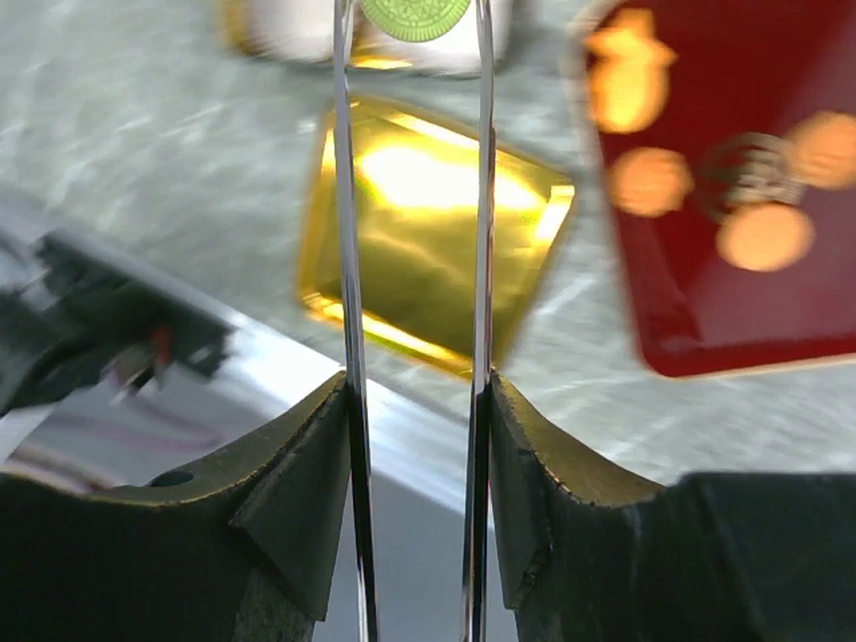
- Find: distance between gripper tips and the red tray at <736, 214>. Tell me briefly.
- Looks like 10.5 inches.
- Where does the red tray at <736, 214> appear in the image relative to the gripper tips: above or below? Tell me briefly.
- In the image, the red tray at <736, 214> is above the gripper tips.
